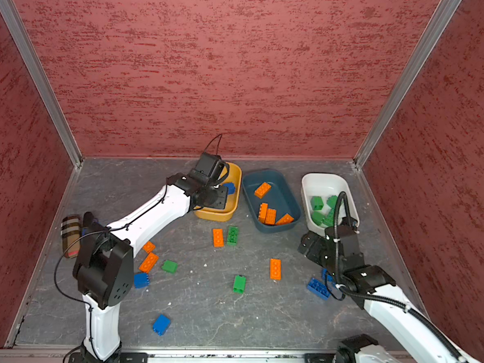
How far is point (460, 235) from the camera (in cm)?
78.5
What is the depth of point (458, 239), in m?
0.792
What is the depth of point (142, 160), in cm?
123.6
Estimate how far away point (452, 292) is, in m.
0.809
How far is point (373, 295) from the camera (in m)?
0.552
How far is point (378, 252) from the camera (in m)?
0.970
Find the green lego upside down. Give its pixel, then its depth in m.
(233, 231), 1.003 m
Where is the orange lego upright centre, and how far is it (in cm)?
(218, 239), 99.4 cm
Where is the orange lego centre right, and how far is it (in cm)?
(287, 218), 104.3 cm
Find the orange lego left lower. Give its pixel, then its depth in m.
(147, 265), 0.936 m
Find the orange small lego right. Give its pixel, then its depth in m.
(270, 219), 1.041 m
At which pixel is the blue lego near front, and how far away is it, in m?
(161, 323), 0.833 m
